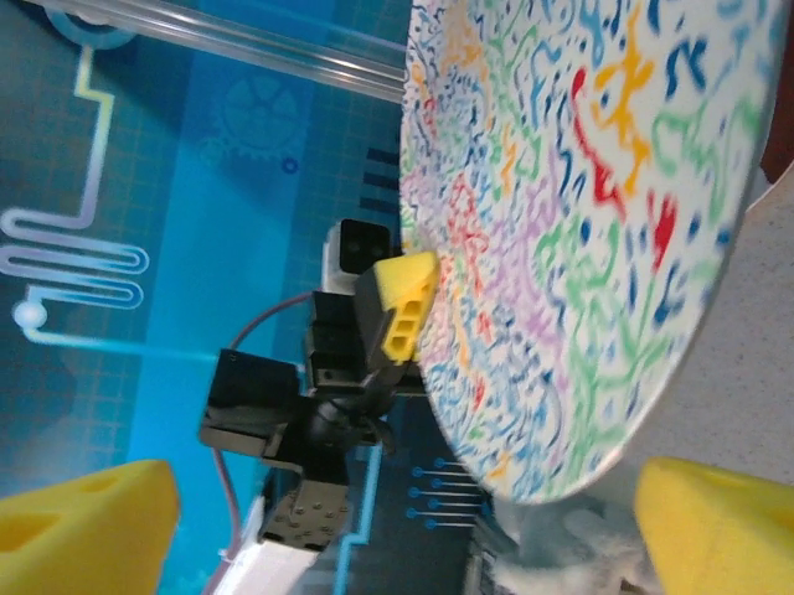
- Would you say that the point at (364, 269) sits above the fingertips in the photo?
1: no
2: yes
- 2
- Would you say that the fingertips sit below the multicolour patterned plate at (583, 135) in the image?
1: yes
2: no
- 1
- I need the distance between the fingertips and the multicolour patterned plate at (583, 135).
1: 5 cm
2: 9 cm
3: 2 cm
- 2
